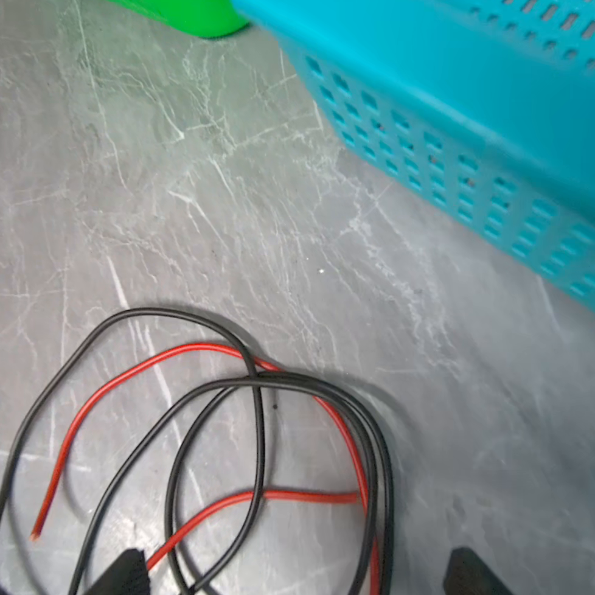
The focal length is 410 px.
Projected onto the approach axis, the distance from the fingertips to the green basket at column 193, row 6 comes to 17.4 centimeters.
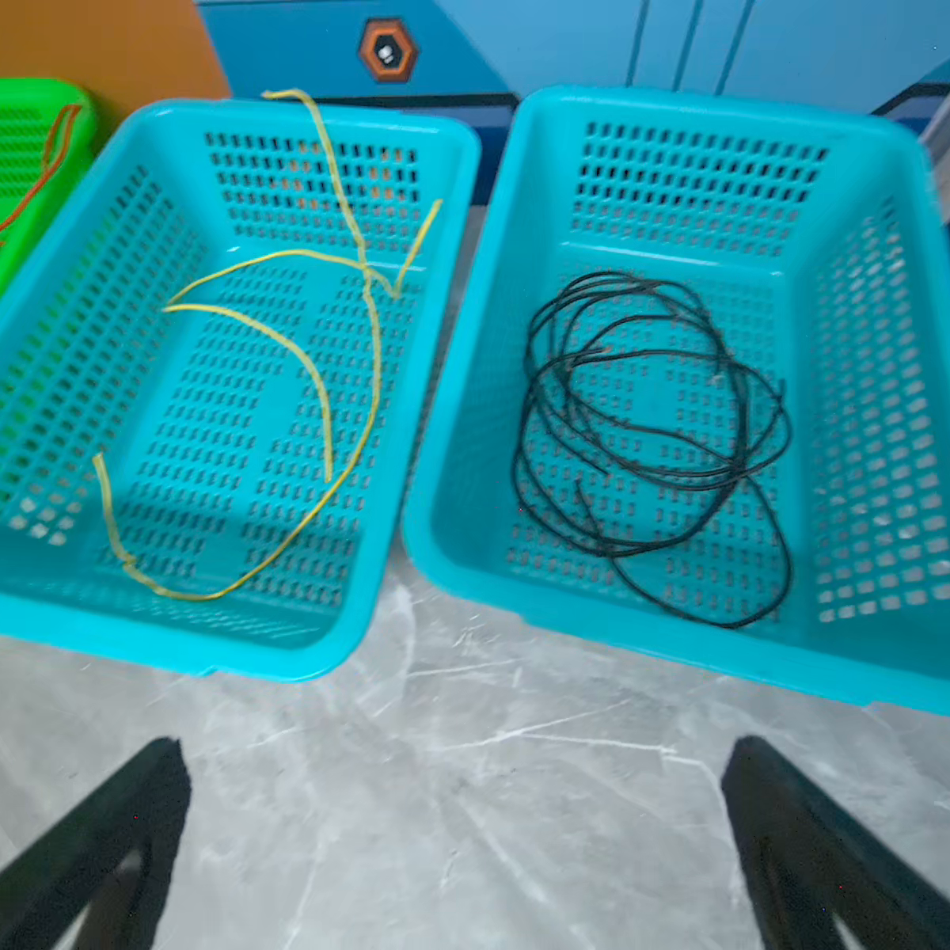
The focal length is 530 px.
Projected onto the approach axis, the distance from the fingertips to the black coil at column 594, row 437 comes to 27.9 centimeters.
